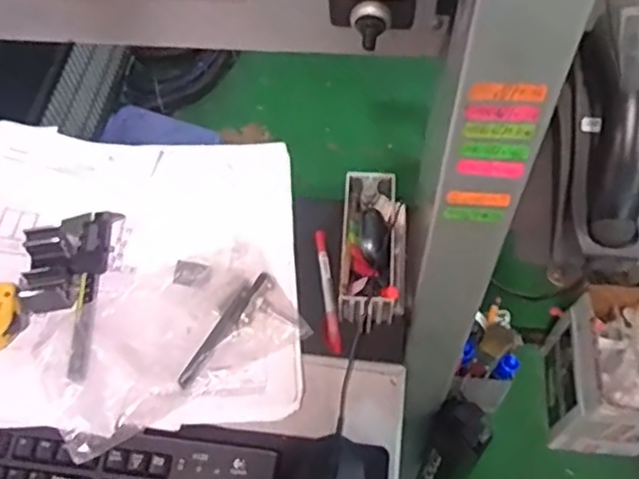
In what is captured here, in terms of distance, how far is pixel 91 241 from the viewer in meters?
0.658

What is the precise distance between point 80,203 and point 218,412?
0.926 ft

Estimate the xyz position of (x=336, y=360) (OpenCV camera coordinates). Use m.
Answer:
(0.016, 0.114, 0.613)

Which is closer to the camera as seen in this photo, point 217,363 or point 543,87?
point 543,87

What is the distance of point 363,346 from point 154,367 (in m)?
0.199

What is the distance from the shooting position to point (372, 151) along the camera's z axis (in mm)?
2346

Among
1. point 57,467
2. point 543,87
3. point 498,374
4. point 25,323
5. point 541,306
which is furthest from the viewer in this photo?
point 541,306

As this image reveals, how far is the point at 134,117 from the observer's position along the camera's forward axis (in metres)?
1.576

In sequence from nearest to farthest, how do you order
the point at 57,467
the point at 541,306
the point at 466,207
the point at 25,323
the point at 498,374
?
the point at 466,207 → the point at 57,467 → the point at 25,323 → the point at 498,374 → the point at 541,306

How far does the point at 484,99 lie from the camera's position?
39.5 cm

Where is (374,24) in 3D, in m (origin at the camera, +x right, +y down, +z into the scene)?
(0.038, -0.149, 0.447)

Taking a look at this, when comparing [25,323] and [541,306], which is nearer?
[25,323]

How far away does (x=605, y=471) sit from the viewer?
5.120 ft

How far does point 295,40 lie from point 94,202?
29.8 centimetres

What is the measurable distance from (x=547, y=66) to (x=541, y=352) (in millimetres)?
1430

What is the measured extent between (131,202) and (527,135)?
44.1cm

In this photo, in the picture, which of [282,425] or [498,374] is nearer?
[282,425]

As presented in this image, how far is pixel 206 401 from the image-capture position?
59.0 centimetres

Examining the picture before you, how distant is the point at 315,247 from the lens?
675 mm

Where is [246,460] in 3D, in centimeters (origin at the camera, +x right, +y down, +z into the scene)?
(-6.3, 19.0, 55.9)

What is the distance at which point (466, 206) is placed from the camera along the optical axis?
0.479 meters

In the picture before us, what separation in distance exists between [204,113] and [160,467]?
1.862 metres

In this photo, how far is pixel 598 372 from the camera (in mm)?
1330
